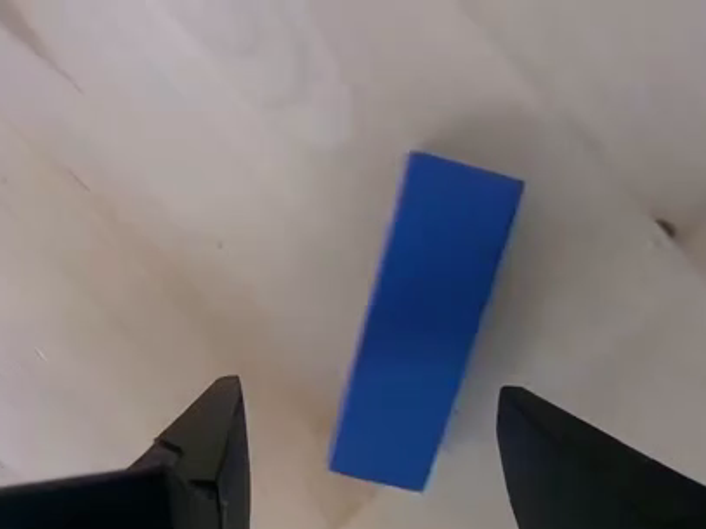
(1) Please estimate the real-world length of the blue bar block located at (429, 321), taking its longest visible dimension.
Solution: around 7.2cm
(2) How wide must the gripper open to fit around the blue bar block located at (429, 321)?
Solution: around 2.4cm
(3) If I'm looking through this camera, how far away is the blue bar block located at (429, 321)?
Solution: around 11.9cm
